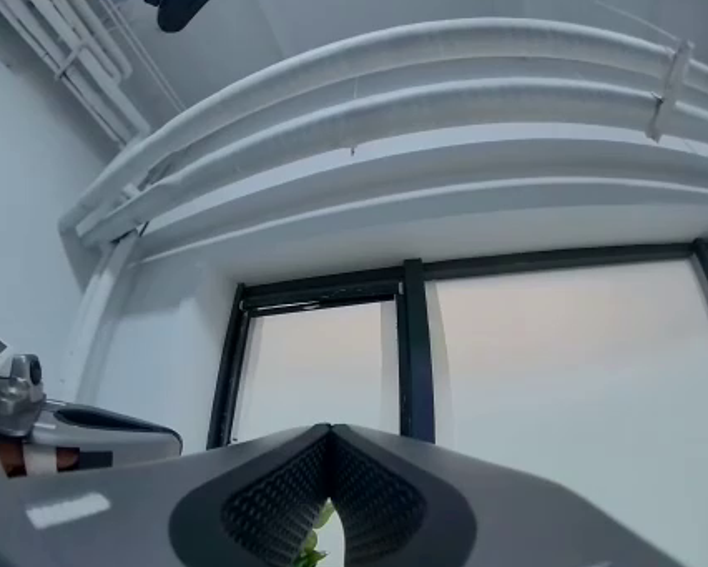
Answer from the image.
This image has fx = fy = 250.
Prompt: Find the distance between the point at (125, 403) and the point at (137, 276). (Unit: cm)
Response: Best guess: 82cm.

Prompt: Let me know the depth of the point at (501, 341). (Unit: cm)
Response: About 89cm.

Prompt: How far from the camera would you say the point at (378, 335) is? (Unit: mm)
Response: Approximately 1021mm.

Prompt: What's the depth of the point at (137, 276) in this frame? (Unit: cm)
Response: Approximately 128cm.

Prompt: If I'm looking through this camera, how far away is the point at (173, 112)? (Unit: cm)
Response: Its depth is about 164cm.

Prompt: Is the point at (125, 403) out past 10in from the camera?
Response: Yes.

